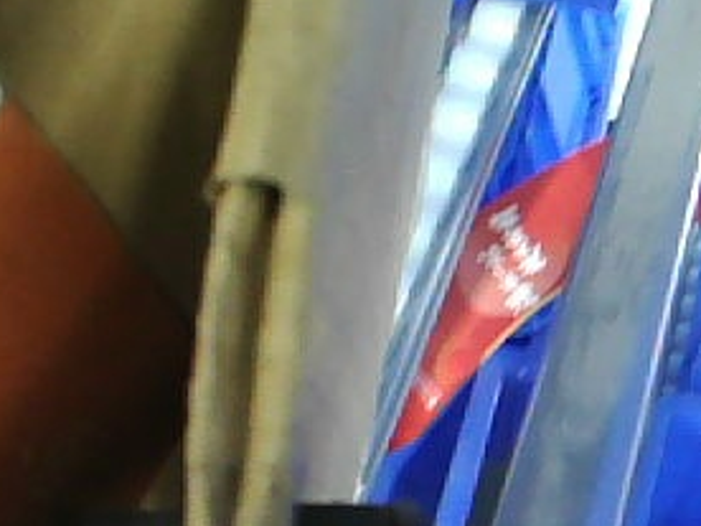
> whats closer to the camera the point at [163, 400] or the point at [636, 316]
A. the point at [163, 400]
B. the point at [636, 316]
A. the point at [163, 400]
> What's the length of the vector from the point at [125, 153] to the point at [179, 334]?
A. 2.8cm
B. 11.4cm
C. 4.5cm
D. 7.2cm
D. 7.2cm
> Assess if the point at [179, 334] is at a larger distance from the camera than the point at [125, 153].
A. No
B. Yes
A. No
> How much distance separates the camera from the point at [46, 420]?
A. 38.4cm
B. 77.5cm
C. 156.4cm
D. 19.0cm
D. 19.0cm
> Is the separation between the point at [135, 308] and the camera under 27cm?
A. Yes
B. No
A. Yes
